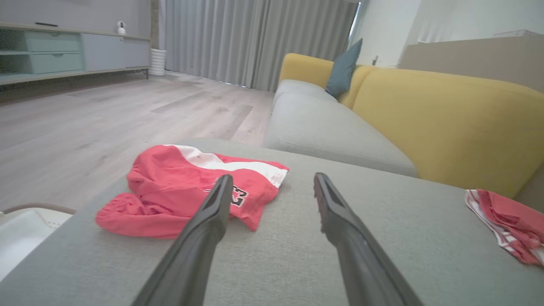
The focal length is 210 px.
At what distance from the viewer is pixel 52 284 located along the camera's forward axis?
0.614ft

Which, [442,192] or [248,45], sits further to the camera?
[248,45]

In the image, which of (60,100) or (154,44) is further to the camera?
(154,44)

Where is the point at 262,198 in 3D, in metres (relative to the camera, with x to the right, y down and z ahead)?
(-0.014, 0.055, 0.312)

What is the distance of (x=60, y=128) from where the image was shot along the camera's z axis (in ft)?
3.75

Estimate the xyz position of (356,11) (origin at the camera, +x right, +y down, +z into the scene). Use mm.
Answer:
(1307, -2358, 3158)

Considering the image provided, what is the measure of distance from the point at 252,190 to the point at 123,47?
8.943ft

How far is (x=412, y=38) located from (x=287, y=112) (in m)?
1.41

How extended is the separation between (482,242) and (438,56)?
4.610 feet

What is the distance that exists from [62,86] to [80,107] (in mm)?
678

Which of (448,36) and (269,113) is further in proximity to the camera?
(269,113)

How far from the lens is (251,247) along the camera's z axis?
0.25m

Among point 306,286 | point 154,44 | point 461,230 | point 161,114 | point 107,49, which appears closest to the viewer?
point 306,286

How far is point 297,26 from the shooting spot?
10.845ft

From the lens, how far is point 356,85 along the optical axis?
167.8 centimetres

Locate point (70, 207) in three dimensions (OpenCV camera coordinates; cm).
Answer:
(-70.5, 15.8, 69.4)

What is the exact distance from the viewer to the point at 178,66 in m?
3.65

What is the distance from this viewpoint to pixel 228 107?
2.21 m

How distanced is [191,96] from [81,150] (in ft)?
5.04

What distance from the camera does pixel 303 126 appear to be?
811mm

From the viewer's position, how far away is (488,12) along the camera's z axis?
1197mm

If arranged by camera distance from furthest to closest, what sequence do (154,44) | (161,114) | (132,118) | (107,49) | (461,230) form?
(154,44) > (107,49) > (161,114) > (132,118) > (461,230)

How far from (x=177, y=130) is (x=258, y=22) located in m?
2.76
